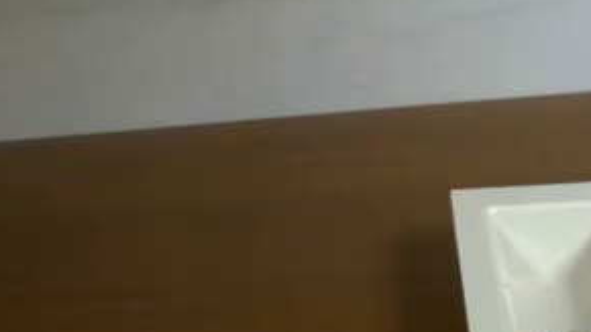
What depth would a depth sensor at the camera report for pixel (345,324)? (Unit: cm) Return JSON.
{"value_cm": 36.4}
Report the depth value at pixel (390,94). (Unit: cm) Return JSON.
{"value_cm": 61.1}
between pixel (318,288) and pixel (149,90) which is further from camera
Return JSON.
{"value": "pixel (149,90)"}
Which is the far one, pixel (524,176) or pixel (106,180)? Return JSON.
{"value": "pixel (106,180)"}
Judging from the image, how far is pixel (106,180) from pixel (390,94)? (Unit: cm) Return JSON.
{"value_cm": 26.1}
